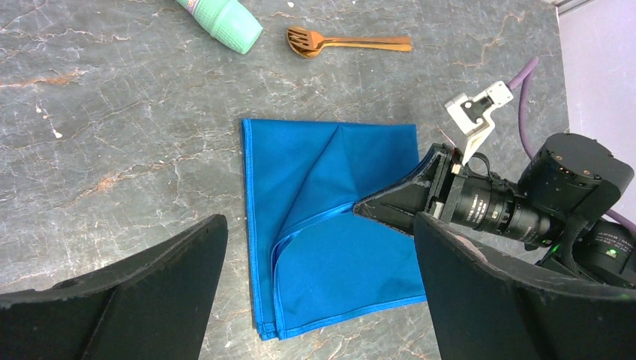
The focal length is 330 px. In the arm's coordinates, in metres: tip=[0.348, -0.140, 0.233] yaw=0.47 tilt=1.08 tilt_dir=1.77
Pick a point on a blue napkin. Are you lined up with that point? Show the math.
Blue napkin: pixel (334, 270)
Where the gripper would land, going straight down: (227, 224)
Gap right in the picture ≈ 0.130 m
Gap up in the picture ≈ -0.057 m
Picture right, in the arm's axes = (cos(yaw), sin(yaw)) = (cos(0.47), sin(0.47)) = (0.892, 0.453)
Picture up, in the arm's axes = (-sin(yaw), cos(yaw)) = (-0.453, 0.892)
Move = gap right · picture right + gap up · picture up = 0.130 · (0.892, 0.453) + (-0.057) · (-0.453, 0.892) = (0.142, 0.008) m
Target = tip + move = (0.348, -0.140) + (0.142, 0.008) = (0.490, -0.132) m
Length of the move = √(0.142² + 0.008²) = 0.142 m
Lined up (within 0.02 m)? 0.142 ≥ 0.02, so no
